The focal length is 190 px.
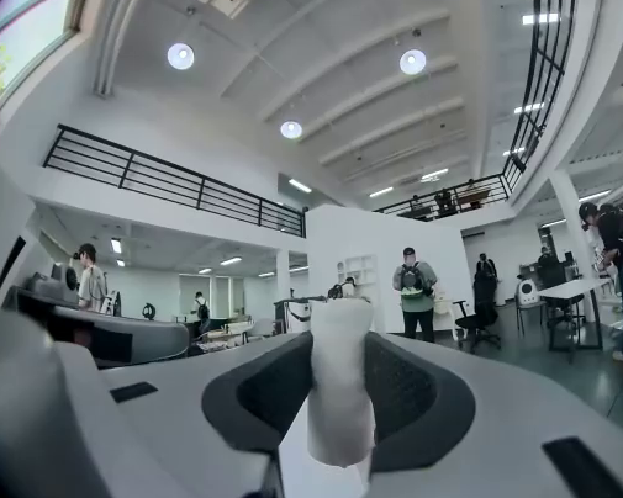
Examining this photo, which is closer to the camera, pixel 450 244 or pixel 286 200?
pixel 450 244

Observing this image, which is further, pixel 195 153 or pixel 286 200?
pixel 286 200

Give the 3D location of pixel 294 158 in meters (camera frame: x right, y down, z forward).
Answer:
(-0.653, -3.090, 6.054)

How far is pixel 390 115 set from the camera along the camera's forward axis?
15.743 feet

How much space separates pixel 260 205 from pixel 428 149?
649.8cm

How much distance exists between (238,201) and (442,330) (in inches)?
212.50

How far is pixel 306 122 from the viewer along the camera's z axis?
530.7 centimetres

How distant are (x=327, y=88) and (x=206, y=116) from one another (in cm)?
322.8

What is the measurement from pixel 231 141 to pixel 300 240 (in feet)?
10.778

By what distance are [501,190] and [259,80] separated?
7471 millimetres

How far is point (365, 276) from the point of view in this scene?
4060mm

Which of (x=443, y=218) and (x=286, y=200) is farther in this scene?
(x=286, y=200)

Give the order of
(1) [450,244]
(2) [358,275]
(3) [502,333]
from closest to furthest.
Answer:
(3) [502,333], (1) [450,244], (2) [358,275]

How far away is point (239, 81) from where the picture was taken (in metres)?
3.786

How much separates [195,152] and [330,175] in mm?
5256

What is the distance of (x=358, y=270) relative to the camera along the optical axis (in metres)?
4.199

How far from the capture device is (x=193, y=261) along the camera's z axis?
20.522ft

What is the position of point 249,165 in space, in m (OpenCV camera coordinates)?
(-1.707, -2.216, 4.765)

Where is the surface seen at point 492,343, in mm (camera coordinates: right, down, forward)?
(2599, 1448, 1803)

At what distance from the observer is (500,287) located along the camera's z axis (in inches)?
146.18

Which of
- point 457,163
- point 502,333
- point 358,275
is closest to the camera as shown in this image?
point 502,333

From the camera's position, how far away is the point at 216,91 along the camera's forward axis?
12.791ft

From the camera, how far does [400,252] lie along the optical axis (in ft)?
12.060
